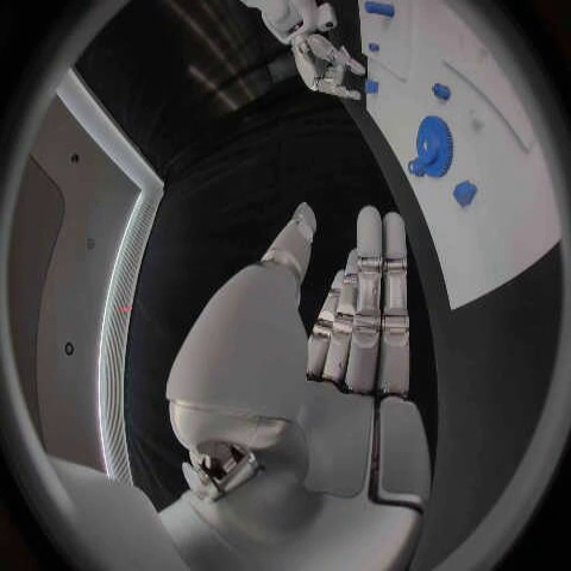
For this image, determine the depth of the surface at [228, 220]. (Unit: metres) ~0.915 metres.
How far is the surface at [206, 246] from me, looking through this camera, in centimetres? ~89.7 centimetres.
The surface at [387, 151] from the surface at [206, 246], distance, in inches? ~37.5 inches.
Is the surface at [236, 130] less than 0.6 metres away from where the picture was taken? No.
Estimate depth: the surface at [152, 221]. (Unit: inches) ~46.5 inches.
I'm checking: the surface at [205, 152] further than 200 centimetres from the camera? No.
